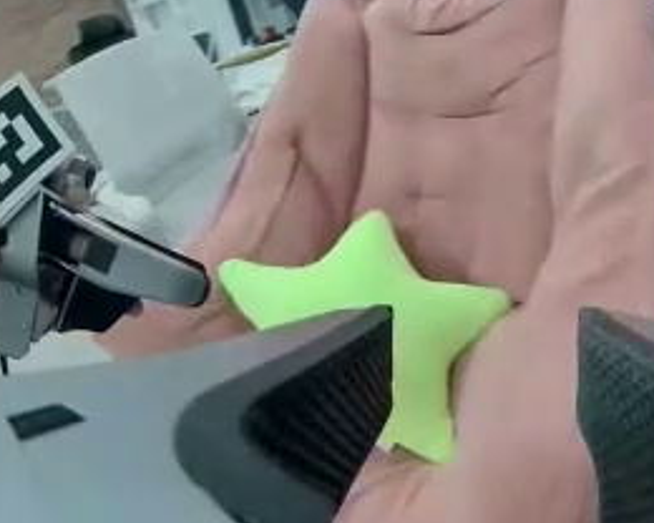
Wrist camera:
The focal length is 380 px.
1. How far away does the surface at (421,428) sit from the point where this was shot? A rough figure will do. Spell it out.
Four hundred seventy-one millimetres
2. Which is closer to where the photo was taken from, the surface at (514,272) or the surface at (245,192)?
The surface at (514,272)
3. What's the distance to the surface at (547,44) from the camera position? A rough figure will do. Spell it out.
Three hundred eighty-nine millimetres
